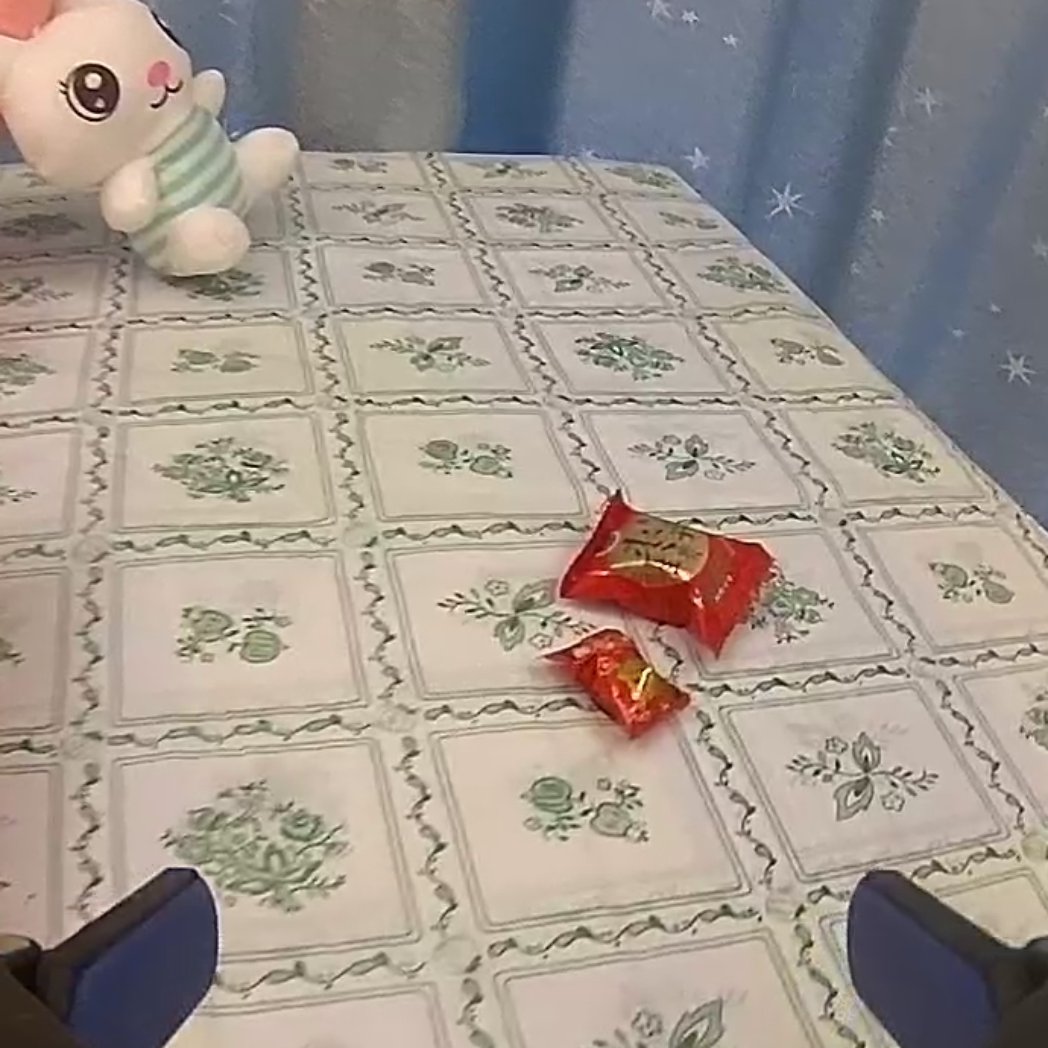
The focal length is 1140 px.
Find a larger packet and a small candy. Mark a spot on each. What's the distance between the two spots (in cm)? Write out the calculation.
Larger packet: pixel (666, 570), depth ≈ 39.8 cm
Small candy: pixel (620, 679), depth ≈ 36.7 cm
Gap in the image plane ≈ 4.1 cm
Depth gap = 39.8 - 36.7 = 3.1 cm
Total distance = sqrt(gap in the image plane^2 + depth gap^2) = sqrt(4.1^2 + 3.1^2) = 5.1 cm
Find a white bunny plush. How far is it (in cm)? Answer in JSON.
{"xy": [126, 122], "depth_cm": 48.8}
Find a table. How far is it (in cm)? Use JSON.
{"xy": [415, 410], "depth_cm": 48.5}
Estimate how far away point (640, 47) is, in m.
0.772
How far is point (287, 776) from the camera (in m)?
0.337
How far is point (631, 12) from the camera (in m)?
0.754
